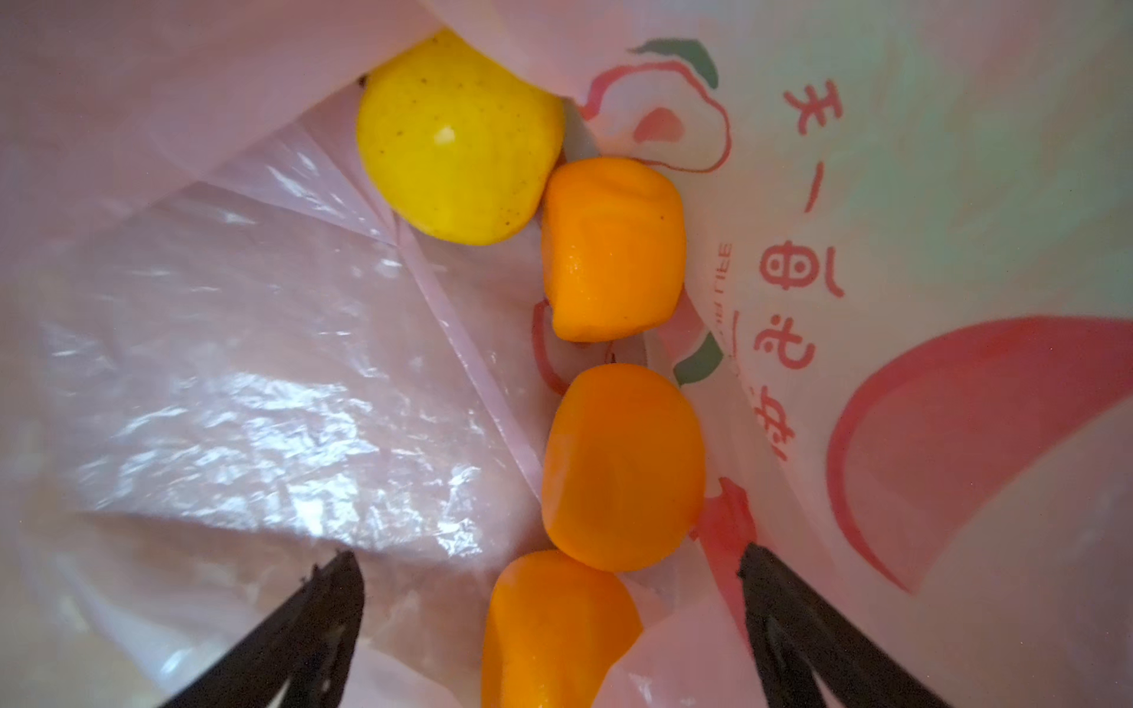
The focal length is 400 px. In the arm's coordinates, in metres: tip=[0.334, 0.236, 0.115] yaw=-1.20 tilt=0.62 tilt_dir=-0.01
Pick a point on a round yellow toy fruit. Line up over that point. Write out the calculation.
Round yellow toy fruit: at (455, 140)
Where the gripper would land: (495, 477)
Gap right in the picture: about -0.023 m
Gap up in the picture: about 0.115 m
Picture right, in the arm's axes = (cos(yaw), sin(yaw)) = (cos(-1.20), sin(-1.20)) = (0.362, -0.932)
Picture up, in the arm's axes = (-sin(yaw), cos(yaw)) = (0.932, 0.362)
Move = gap right * picture right + gap up * picture up = -0.023 * (0.362, -0.932) + 0.115 * (0.932, 0.362) = (0.099, 0.063) m
Goal = tip + move = (0.334, 0.236) + (0.099, 0.063) = (0.433, 0.299) m
Distance to move = sqrt(0.099^2 + 0.063^2) = 0.117 m
Lined up before moving (within 0.02 m)? 0.117 >= 0.02, so no
